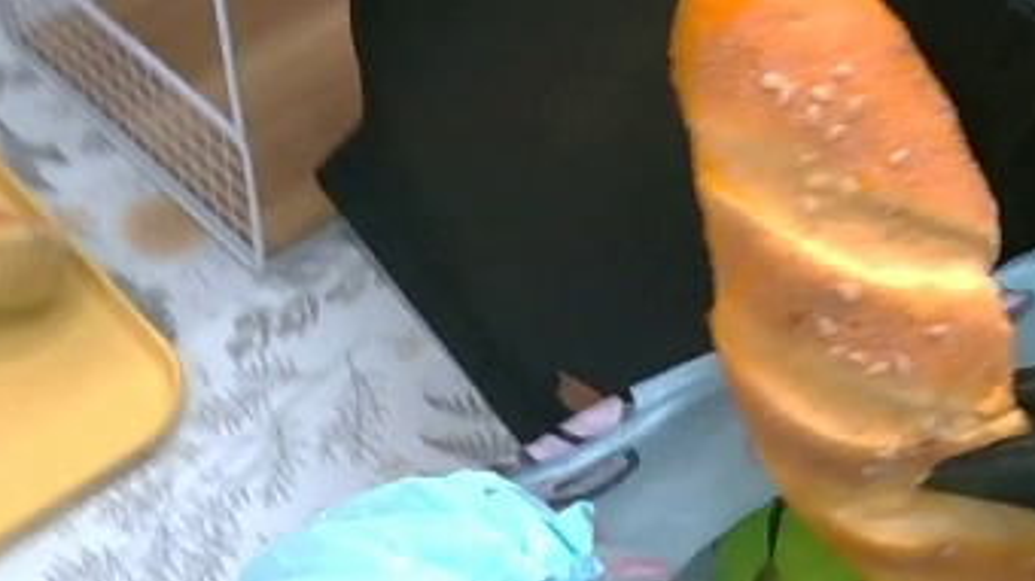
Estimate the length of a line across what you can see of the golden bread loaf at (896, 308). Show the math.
Actual size ≈ 6.1 cm
Endpoints: (722, 364), (991, 278)
Apparent size = √((991 - 722)² + (364 - 278)²) = 282 px
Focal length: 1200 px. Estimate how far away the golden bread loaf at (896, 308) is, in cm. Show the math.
Depth = focal length · actual size / apparent size = 1200 · 6.1 / 282 = 26.0 cm
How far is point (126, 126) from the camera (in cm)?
56.0
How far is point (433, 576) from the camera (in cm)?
11.4
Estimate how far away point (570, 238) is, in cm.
41.4
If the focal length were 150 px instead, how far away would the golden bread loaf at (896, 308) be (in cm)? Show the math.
Depth = focal length · actual size / apparent size = 150 · 6.1 / 282 = 3.2 cm
